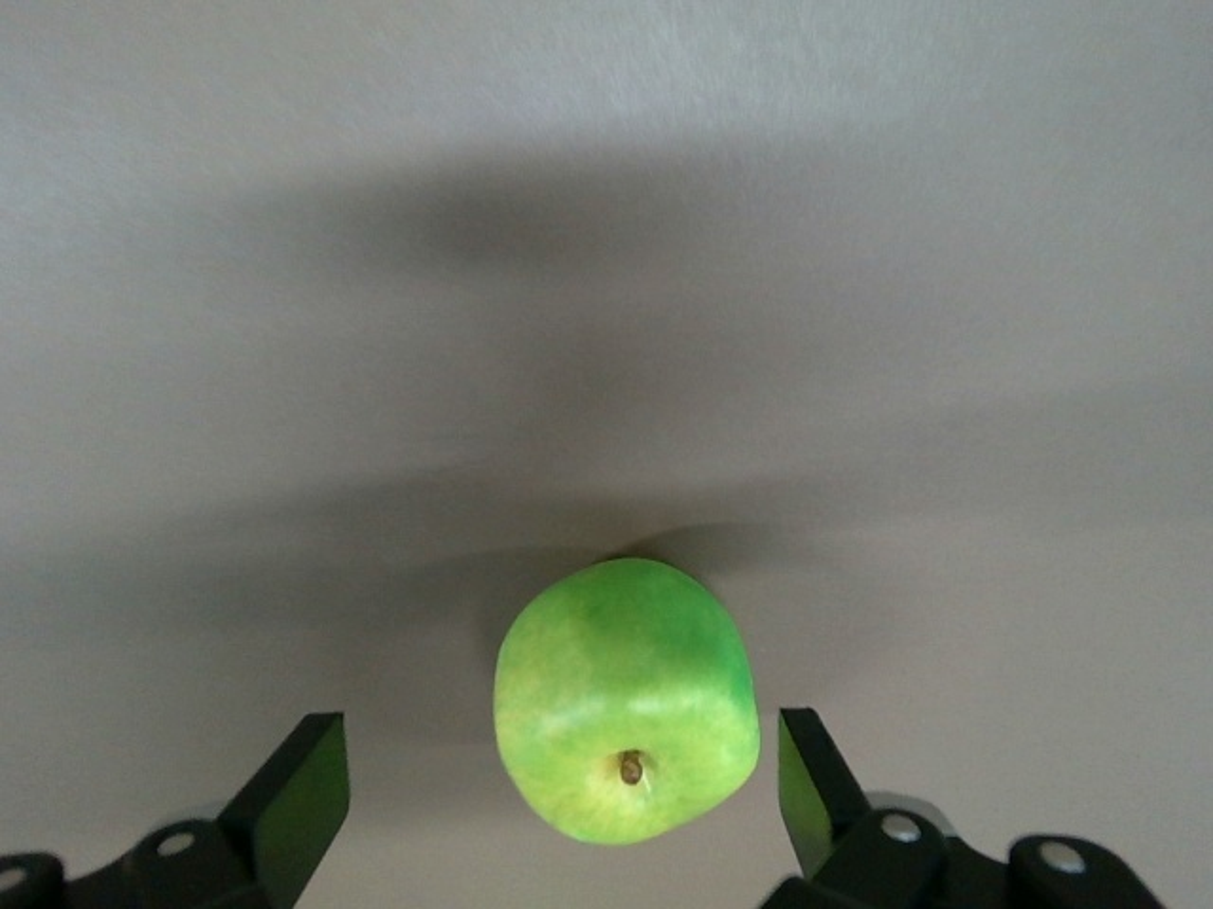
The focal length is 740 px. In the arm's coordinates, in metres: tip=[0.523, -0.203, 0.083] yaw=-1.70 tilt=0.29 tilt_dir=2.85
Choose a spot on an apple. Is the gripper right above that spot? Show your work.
Apple: at (626, 695)
Going straight down, the gripper lands at: (579, 598)
Gap right in the image ≈ 0.014 m
Gap up in the image ≈ -0.015 m
Image right, in the arm's axes = (cos(yaw), sin(yaw)) = (cos(-1.70), sin(-1.70)) = (-0.129, -0.992)
Image up, in the arm's axes = (-sin(yaw), cos(yaw)) = (0.992, -0.129)
Move = gap right × image right + gap up × image up = 0.014 × (-0.129, -0.992) + (-0.015) × (0.992, -0.129) = (-0.017, -0.012) m
Goal = tip + move = (0.523, -0.203) + (-0.017, -0.012) = (0.506, -0.215) m
Length of the move = √((-0.017)² + (-0.012)²) = 0.021 m
Lined up (within 0.02 m)? 0.021 ≥ 0.02, so no
